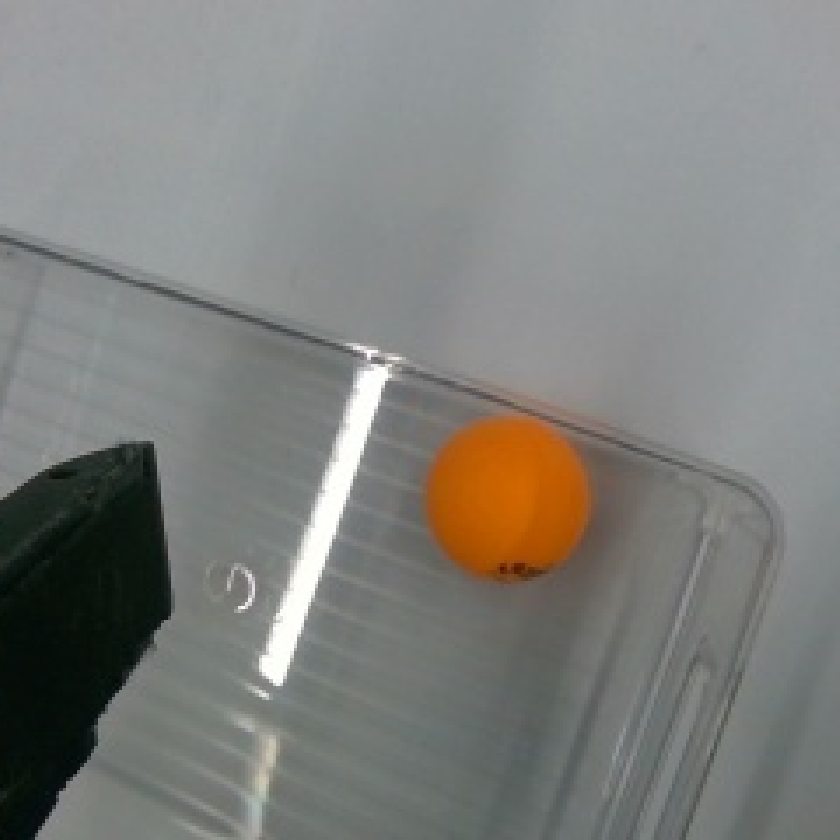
[request] How wide does the hand have to open to take the orange ball, in centimeters? Just the number.
[reply] 3.9
[request] Depth to the orange ball, please. In centimeters, please. Just the number.
[reply] 17.5
